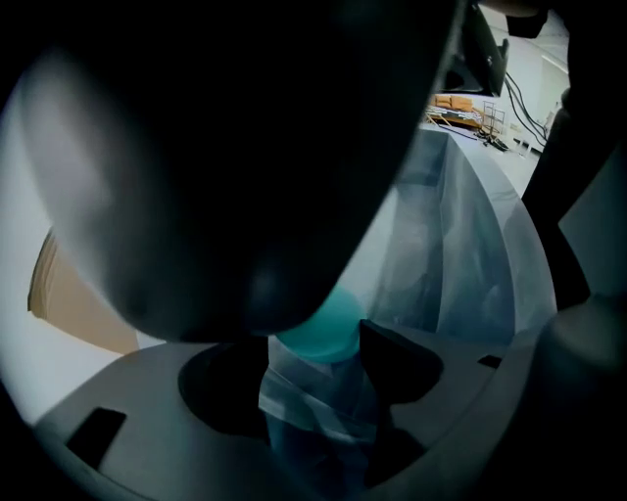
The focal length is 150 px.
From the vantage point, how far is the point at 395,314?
17.6 centimetres

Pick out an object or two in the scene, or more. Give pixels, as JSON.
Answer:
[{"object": "bottle", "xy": [317, 416]}]

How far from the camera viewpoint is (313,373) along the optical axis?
0.538 feet

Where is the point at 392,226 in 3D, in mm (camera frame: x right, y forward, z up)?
(140, 249, 42)

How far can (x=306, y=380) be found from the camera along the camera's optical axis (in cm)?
16.1

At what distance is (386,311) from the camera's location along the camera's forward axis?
0.182 m

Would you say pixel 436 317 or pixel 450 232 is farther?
pixel 450 232

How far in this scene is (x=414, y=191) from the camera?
276 mm

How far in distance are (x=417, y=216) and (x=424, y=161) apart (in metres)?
0.127

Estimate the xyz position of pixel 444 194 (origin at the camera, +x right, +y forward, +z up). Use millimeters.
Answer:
(236, 210, 102)

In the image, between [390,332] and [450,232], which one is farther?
[450,232]

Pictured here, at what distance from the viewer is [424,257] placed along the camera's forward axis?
19.9 centimetres

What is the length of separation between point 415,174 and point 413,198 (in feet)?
0.203

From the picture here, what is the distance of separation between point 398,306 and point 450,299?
2.96 inches

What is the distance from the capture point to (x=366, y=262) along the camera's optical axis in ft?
0.760

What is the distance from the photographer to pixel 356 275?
8.93 inches

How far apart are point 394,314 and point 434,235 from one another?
0.150m

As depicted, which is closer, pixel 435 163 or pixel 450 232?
pixel 450 232
